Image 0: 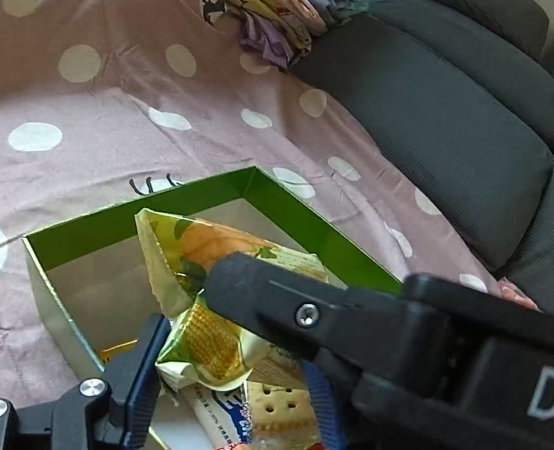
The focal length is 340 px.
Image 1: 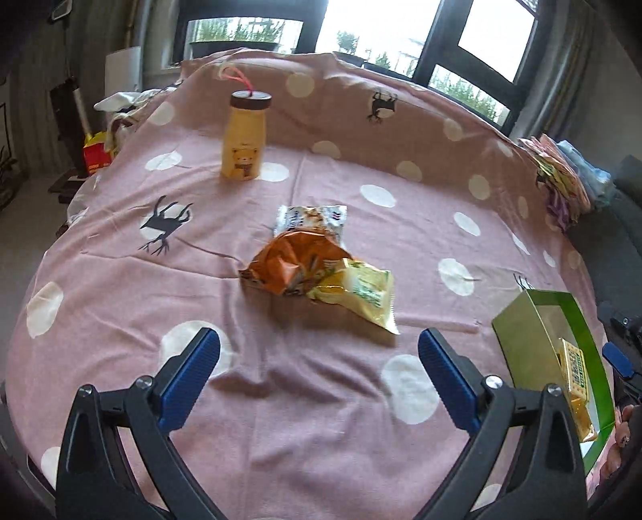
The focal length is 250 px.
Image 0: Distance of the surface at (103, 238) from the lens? 194 millimeters
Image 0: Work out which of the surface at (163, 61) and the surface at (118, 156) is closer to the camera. the surface at (118, 156)
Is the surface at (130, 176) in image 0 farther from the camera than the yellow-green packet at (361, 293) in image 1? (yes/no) yes
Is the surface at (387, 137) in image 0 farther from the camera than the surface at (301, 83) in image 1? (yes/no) yes
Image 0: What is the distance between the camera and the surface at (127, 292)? 222 millimeters
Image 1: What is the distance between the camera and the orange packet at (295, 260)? 206 millimeters
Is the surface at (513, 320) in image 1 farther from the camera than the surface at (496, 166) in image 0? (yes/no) no
